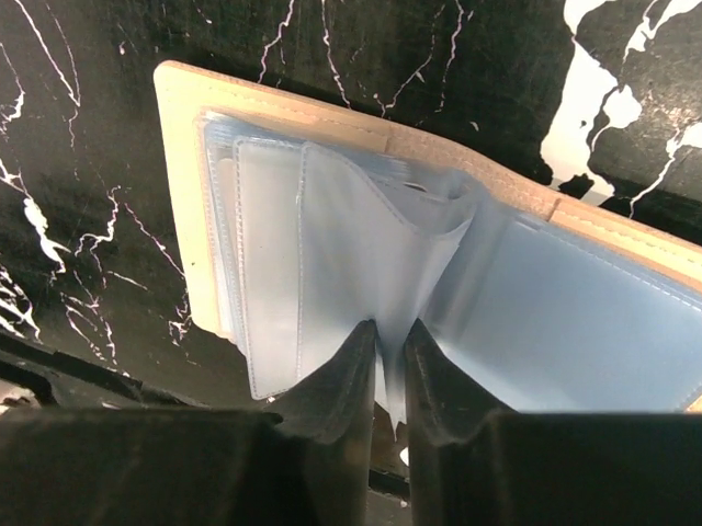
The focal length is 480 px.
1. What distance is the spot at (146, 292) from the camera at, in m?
0.191 m.
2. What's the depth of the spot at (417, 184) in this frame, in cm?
11.2 cm.
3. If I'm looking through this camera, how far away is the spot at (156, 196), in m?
0.156 m.
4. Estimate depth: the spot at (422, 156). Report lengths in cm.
11.3 cm.
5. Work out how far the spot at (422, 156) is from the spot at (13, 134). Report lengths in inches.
5.2 in.
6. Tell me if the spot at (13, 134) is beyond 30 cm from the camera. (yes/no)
No.
